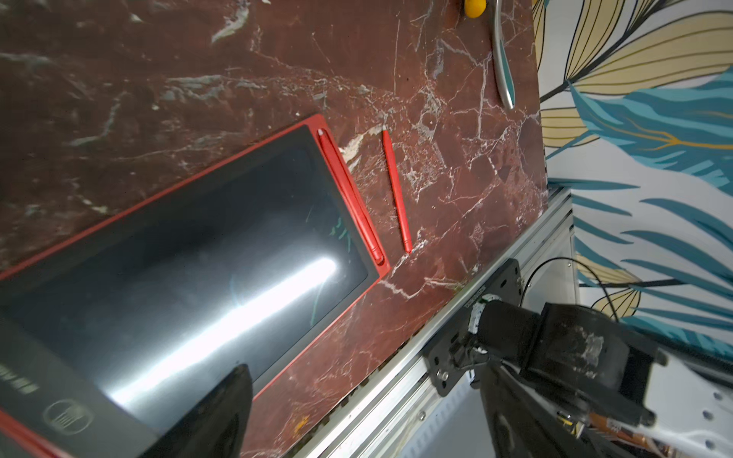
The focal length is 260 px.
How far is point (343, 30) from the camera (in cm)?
20.3
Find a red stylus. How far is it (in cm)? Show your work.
Location: (385, 134)
Opposite edges: (384, 129), (409, 252)
Apparent size = sqrt((409 - 384)^2 + (252 - 129)^2) = 126 px
True size ≈ 11.5 cm
Depth = focal length * true size / apparent size = 260 * 11.5 / 126 = 23.7 cm
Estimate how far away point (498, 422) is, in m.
0.082
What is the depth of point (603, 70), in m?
0.377
